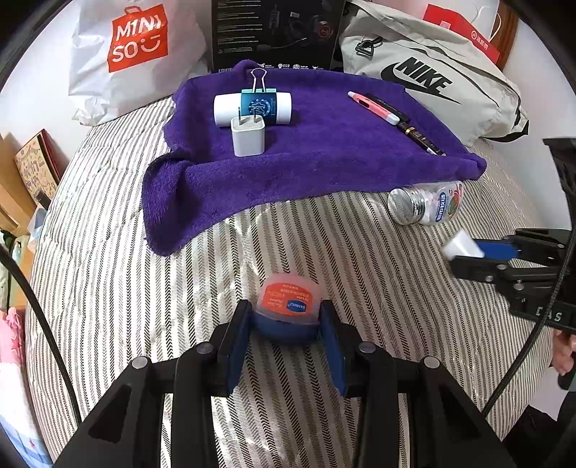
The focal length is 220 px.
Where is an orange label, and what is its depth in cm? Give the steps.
Position in the image: (283, 298)
Endpoints: (263, 293), (309, 304)
Size in the image = √((309 − 263)² + (304 − 293)²) = 47 px
Real size ≈ 2.5 cm
Depth = focal length × real size ÷ size in the image = 220 × 2.5 ÷ 47 = 11.7 cm
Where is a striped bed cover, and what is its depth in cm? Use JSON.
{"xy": [115, 301], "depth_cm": 11.8}
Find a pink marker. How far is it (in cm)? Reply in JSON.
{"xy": [392, 119], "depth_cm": 23.0}
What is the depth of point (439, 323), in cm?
12.8
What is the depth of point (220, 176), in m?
0.131
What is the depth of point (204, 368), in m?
0.065
